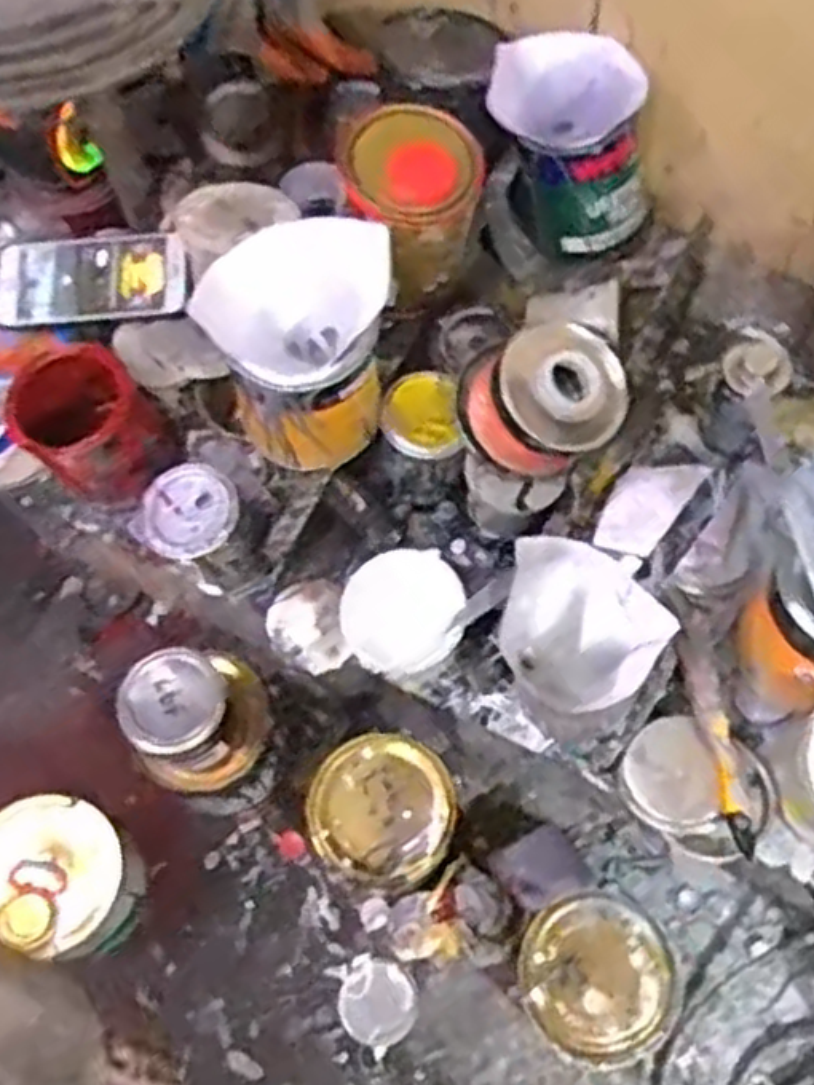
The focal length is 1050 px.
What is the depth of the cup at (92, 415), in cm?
83.9
